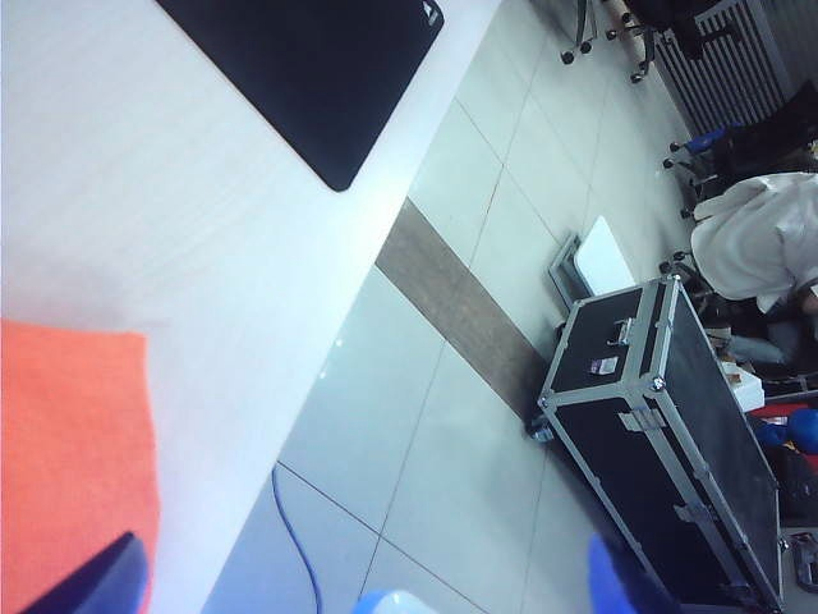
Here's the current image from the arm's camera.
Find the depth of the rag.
25.6cm
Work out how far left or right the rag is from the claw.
Left 14.4cm
